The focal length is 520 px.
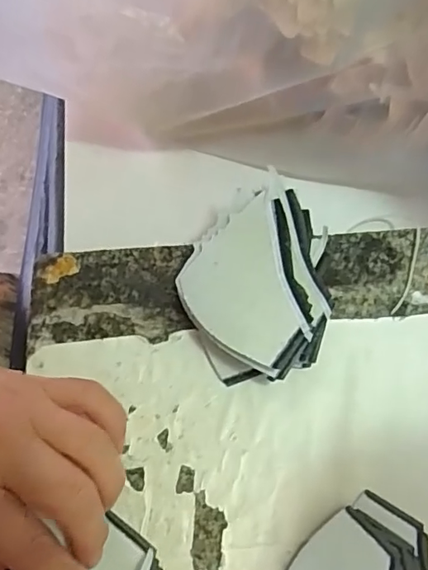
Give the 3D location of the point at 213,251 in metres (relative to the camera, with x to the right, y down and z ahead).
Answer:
(0.001, -0.018, 0.290)

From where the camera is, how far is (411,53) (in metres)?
0.287

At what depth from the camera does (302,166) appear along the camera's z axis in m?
0.363

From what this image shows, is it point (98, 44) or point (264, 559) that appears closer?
point (264, 559)

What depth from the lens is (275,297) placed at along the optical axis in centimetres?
27.3

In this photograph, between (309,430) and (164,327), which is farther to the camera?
(164,327)

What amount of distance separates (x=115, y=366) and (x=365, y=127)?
0.212 m

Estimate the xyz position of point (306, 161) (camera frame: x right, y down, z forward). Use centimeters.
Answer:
(6.4, -8.4, 35.9)

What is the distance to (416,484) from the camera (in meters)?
0.260

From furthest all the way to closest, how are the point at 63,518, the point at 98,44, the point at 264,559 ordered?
the point at 98,44 > the point at 264,559 > the point at 63,518

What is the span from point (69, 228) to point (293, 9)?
0.224 meters

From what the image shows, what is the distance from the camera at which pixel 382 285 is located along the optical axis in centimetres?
30.3

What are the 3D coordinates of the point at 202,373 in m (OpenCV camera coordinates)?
(-0.005, 0.050, 0.289)

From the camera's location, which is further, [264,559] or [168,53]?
[168,53]

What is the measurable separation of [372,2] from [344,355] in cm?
18.7

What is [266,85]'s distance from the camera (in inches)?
12.02

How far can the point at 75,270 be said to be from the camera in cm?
31.9

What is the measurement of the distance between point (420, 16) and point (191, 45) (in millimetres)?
130

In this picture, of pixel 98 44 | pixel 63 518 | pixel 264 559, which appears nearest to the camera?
pixel 63 518

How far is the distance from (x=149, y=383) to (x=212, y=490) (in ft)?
0.218

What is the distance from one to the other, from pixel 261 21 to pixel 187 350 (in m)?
0.175

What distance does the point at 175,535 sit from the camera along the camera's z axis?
0.260 meters

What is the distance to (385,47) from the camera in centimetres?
28.7
